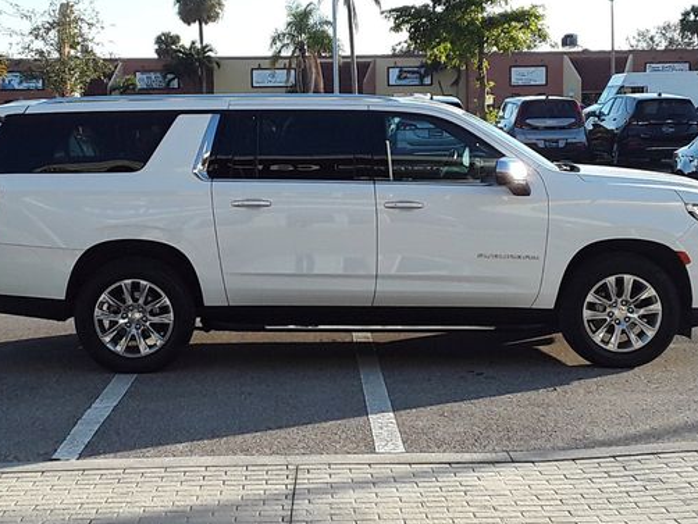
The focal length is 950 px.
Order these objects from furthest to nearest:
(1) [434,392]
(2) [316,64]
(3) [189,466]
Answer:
(2) [316,64] > (1) [434,392] > (3) [189,466]

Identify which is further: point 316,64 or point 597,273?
point 316,64

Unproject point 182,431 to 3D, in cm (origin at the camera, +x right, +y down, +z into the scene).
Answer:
(-99, 101, 567)

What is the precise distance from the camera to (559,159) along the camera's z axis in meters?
20.6

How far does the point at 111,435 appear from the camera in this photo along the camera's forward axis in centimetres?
559

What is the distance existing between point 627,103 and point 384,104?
15.6 meters

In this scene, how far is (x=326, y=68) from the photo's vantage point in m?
53.4

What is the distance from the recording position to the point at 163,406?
615 centimetres

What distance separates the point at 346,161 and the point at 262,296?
3.71 feet

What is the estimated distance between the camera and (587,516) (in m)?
4.34

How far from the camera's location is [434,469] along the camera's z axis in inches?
194

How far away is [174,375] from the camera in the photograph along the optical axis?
6.86 m

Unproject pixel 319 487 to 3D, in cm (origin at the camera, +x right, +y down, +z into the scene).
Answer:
(-15, 111, 468)

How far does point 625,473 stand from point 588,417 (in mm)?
1007

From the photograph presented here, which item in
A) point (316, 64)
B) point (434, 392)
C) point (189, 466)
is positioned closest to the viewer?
point (189, 466)

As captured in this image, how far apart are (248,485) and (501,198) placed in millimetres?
2911

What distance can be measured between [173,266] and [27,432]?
5.30 feet

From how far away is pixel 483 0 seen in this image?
29443 mm

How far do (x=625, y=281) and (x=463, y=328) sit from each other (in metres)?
1.19

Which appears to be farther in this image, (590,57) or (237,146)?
(590,57)

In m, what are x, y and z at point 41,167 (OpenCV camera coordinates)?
(-2.20, -0.67, 6.73)

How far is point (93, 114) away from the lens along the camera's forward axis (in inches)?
268

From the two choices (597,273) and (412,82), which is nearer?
(597,273)
